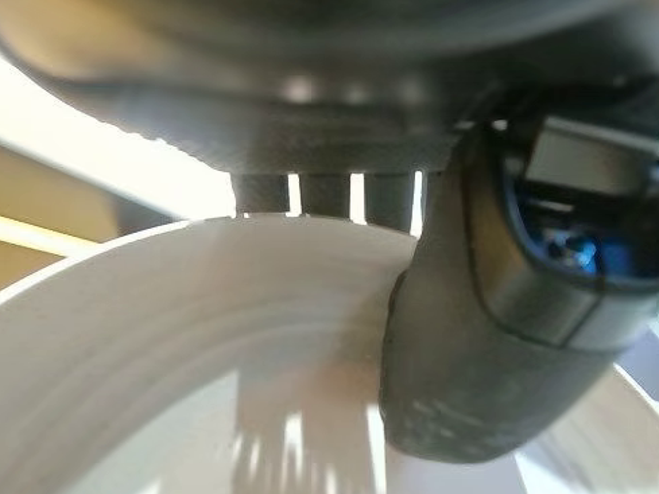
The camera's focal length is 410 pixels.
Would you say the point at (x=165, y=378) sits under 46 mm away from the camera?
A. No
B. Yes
A.
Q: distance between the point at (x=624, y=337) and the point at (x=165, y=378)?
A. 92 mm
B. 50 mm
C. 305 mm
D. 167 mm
A.
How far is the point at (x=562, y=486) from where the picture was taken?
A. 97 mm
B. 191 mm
A.
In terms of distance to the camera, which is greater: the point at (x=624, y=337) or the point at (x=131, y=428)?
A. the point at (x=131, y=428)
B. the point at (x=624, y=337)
A.
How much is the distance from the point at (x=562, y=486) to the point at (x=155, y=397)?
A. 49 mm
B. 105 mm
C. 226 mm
B.
